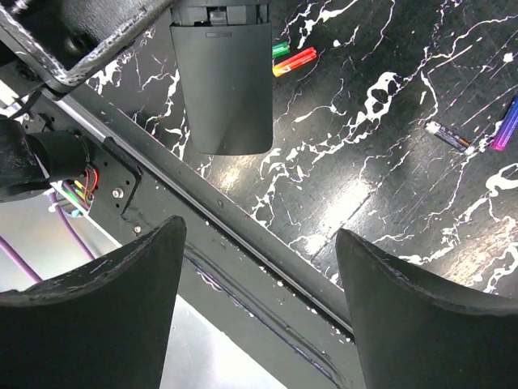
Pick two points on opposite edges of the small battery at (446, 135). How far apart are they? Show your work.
Physical span ~ 4.6 cm
Edge pixels: (427, 123), (472, 151)
Apparent span = sqrt((472 - 427)**2 + (151 - 123)**2) = 53 px
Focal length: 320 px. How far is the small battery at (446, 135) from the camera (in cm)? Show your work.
Depth = focal length * physical span / apparent span = 320 * 4.6 / 53 = 27.8 cm
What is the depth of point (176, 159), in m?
0.39
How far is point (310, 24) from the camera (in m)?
0.29
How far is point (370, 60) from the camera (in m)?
0.28
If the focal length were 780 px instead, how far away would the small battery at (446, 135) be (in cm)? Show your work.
Depth = focal length * physical span / apparent span = 780 * 4.6 / 53 = 67.7 cm
